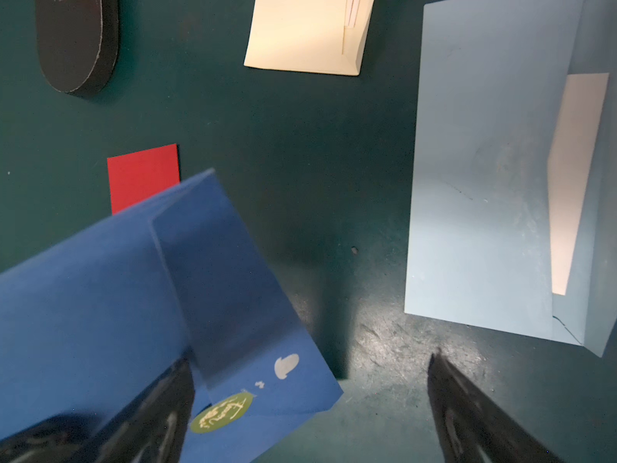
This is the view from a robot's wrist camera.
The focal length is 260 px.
Question: How far off is point 216,448 from whoever took this picture in centimetres?
Answer: Roughly 14.4 cm from the viewpoint.

Question: How much distance separates the camera from point 483,298 in centimetres?
Answer: Close to 18.9 cm.

Question: Which is nearest the camera out of point 507,408 and point 327,447?
Answer: Pretty sure it's point 507,408.

